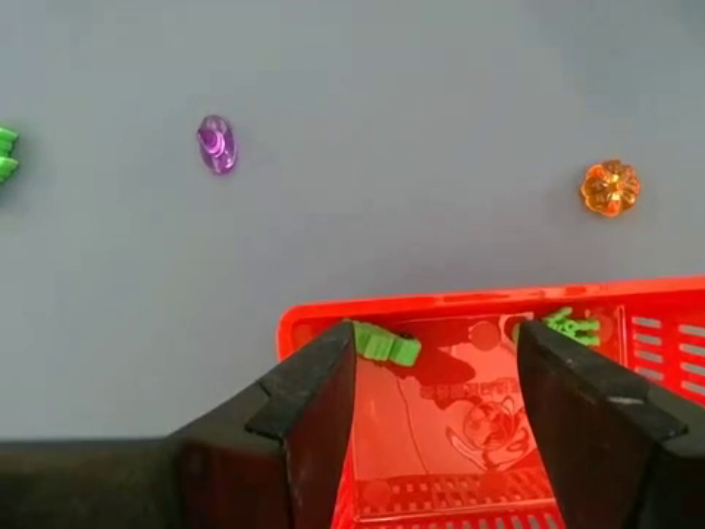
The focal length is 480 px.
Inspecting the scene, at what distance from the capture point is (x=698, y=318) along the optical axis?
157mm

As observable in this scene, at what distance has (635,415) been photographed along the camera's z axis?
6.2 cm

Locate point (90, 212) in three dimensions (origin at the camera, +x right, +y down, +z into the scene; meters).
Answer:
(-0.110, -0.022, 0.212)

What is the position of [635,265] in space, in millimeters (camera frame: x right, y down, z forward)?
(126, 0, 200)

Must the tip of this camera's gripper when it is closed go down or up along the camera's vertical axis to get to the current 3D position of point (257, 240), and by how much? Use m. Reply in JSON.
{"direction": "up", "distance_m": 0.029}

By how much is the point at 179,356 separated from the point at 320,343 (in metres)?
0.140

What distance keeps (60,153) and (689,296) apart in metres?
0.251

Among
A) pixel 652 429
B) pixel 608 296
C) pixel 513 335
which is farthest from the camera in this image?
pixel 513 335

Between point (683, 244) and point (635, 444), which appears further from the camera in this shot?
point (683, 244)

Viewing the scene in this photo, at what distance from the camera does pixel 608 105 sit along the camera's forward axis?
0.200 meters

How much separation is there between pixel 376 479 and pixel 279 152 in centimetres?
14.6

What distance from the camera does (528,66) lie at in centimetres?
20.2

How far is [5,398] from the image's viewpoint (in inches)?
8.40

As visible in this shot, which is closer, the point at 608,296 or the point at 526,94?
the point at 608,296

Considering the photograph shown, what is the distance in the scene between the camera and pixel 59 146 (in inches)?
8.35

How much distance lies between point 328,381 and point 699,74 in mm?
228

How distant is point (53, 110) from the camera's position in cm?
21.2

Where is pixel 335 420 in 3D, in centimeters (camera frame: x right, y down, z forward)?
(-0.3, 2.6, 7.8)

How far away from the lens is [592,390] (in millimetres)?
71

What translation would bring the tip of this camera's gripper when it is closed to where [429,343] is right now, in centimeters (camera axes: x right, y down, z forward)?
(1.2, 1.5, 9.2)

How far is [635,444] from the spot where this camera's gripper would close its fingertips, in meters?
0.050

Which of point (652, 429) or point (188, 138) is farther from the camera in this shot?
point (188, 138)

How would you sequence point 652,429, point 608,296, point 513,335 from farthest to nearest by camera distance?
point 513,335 → point 608,296 → point 652,429

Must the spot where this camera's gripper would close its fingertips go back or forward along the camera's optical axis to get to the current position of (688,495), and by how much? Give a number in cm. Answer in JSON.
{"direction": "back", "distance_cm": 5.6}

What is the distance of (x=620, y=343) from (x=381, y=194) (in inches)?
4.76

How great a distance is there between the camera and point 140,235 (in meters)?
0.211
